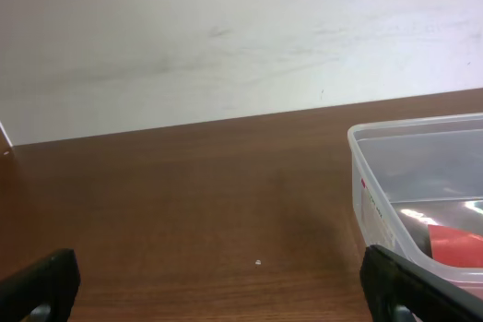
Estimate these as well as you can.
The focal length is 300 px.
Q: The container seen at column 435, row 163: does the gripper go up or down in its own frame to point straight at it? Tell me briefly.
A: You'd move down.
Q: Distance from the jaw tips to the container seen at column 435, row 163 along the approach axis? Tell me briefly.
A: 20.7 cm forward.
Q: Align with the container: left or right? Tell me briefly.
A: Right, that's it.
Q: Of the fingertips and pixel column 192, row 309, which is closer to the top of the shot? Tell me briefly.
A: The fingertips are closer to the top edge than pixel column 192, row 309.
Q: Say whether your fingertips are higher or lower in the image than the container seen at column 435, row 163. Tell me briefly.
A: In the image, the fingertips appear lower than the container seen at column 435, row 163.
